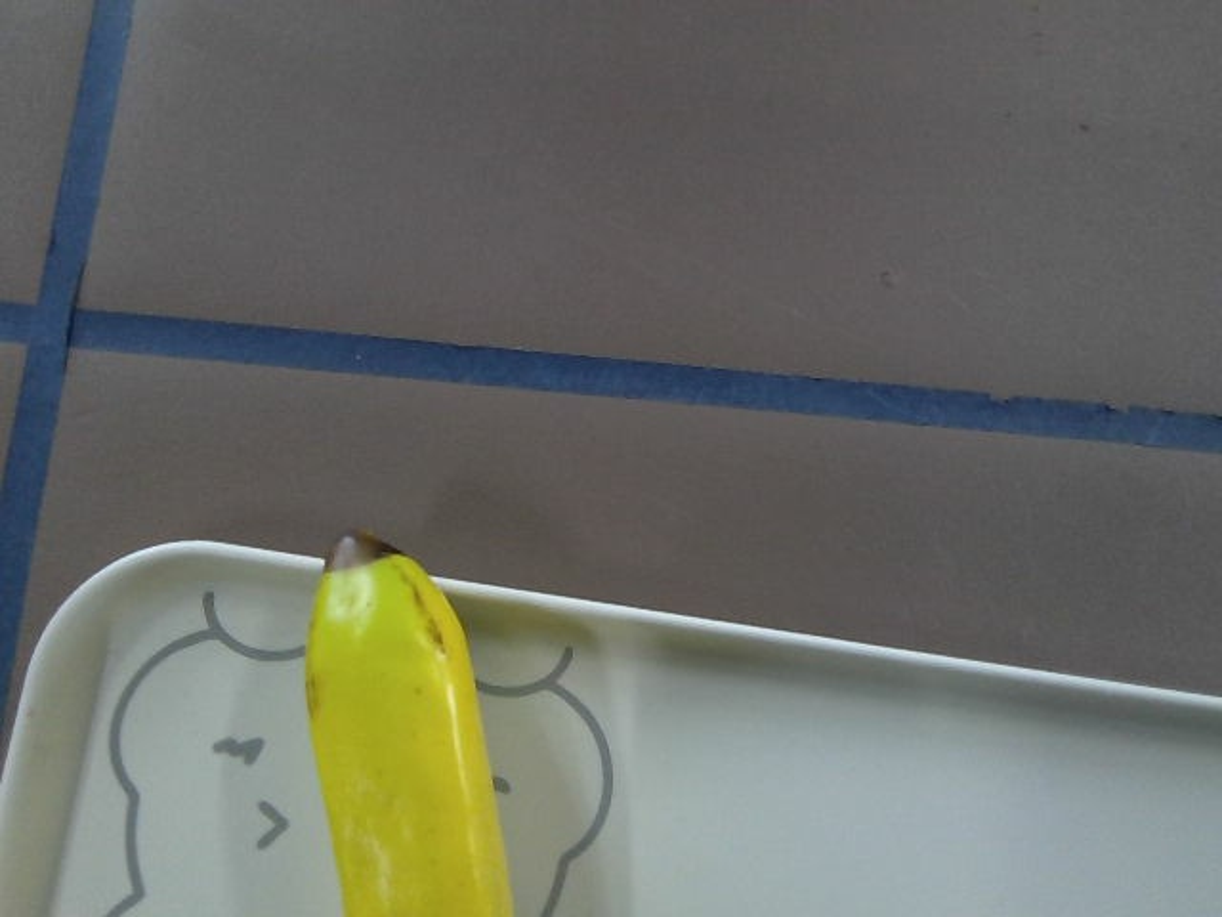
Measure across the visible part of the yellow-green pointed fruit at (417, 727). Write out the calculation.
Physical span ≈ 3.2 cm
Edges: (313, 746), (478, 716)
Span in the image = √((478 − 313)² + (746 − 716)²) = 168 px
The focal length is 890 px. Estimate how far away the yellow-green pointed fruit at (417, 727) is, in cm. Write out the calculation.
Depth = focal length × physical span ÷ span in the image = 890 × 3.2 ÷ 168 = 17.0 cm
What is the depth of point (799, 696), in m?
0.21
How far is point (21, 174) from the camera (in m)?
0.22
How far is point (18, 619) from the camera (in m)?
0.20
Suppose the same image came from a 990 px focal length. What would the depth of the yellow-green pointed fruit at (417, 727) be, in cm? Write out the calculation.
Depth = focal length × physical span ÷ span in the image = 990 × 3.2 ÷ 168 = 18.9 cm
